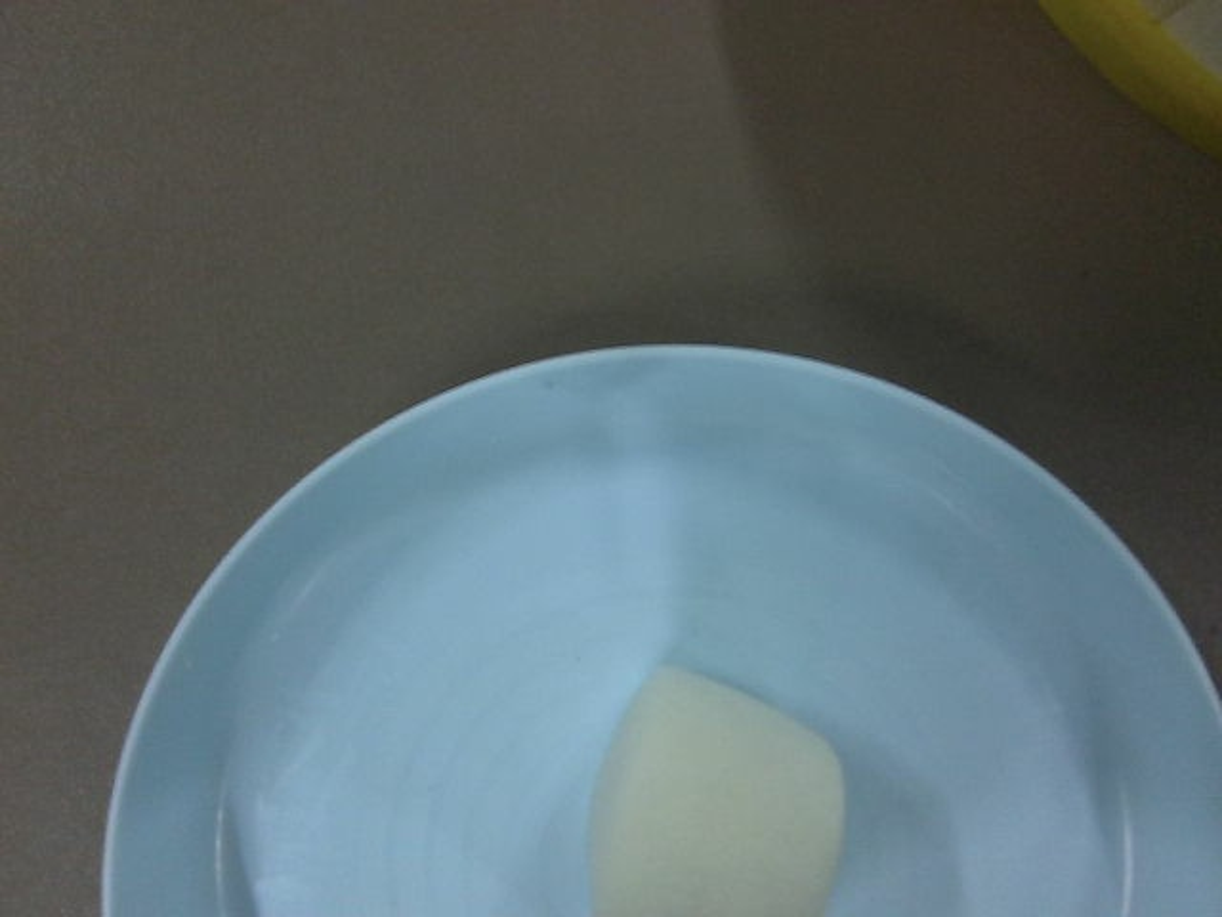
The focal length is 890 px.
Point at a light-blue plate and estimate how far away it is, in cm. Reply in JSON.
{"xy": [388, 692], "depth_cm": 15.5}
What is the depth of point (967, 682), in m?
0.151
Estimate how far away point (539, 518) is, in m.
0.152
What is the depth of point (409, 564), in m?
0.152
